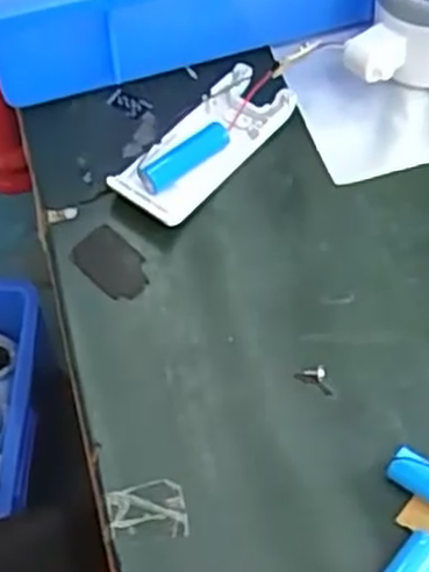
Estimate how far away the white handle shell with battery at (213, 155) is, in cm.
42.0
